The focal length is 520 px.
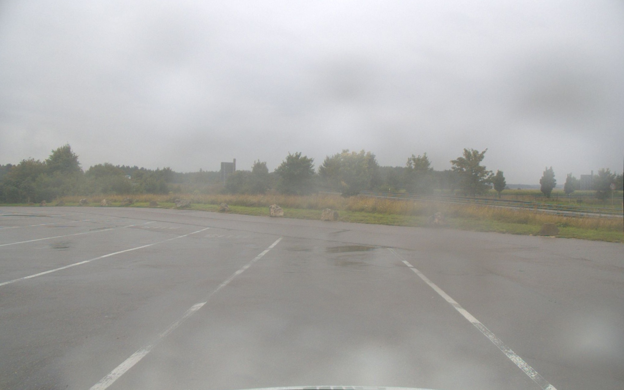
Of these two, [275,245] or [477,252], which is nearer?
[477,252]

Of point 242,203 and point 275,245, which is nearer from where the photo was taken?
point 275,245

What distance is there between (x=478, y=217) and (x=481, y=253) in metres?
10.4

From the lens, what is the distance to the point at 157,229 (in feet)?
70.5

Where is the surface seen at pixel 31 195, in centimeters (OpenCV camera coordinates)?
(-3816, 46, 7002)

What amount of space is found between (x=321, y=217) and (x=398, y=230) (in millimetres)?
7143

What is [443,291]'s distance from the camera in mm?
8453

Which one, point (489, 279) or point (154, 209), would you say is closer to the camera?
point (489, 279)

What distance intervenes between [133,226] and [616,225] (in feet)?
64.2

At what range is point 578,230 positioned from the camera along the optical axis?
19628 millimetres

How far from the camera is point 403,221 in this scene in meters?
24.9

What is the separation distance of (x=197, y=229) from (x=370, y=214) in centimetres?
948

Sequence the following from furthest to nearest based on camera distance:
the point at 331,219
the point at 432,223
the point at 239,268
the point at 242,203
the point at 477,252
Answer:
the point at 242,203
the point at 331,219
the point at 432,223
the point at 477,252
the point at 239,268

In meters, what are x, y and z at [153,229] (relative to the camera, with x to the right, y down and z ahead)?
(-6.70, 1.48, 21.45)

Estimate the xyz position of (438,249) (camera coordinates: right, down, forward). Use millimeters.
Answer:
(3502, 1589, 15104)

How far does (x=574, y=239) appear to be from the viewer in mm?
17484

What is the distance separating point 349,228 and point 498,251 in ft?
28.4

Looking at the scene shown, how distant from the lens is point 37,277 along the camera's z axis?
30.8 ft

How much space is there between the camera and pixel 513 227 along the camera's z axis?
2123 cm

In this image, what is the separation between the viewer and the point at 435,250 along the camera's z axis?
598 inches

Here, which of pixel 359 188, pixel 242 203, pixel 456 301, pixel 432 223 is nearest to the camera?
pixel 456 301

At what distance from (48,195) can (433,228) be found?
231ft

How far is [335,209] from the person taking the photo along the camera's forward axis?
101 ft
